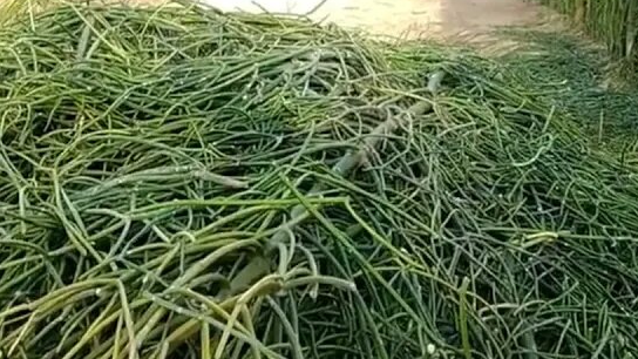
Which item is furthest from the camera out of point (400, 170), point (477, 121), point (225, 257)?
point (477, 121)

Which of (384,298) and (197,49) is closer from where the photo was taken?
(384,298)

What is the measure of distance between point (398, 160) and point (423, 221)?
0.20 m

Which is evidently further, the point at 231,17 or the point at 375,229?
the point at 231,17

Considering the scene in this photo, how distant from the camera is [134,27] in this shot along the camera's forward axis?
2958 millimetres

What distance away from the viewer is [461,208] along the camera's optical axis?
7.43 feet

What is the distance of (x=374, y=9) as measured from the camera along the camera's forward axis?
10.2 m

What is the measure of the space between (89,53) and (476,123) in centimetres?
98

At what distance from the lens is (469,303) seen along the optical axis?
2.05 metres

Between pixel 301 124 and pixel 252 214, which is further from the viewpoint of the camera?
pixel 301 124

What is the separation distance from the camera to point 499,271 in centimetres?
218

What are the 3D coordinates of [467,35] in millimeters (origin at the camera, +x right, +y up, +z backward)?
(1124, 1099, -8413)

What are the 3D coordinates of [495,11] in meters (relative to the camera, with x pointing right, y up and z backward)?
(1.68, 1.61, -10.56)

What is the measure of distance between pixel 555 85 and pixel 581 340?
9.82 feet

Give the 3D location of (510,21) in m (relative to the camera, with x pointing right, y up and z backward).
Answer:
(1.67, 1.38, -9.68)

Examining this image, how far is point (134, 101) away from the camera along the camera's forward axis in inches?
98.4

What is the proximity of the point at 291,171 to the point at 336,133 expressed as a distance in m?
0.27

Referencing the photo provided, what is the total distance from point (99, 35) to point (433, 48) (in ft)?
3.86

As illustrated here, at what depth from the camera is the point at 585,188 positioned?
264 centimetres

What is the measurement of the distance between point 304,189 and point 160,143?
1.17ft

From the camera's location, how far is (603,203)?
262 centimetres

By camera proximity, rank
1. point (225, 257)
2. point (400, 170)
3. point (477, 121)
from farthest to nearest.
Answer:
1. point (477, 121)
2. point (400, 170)
3. point (225, 257)

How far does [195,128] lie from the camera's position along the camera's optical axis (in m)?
2.35
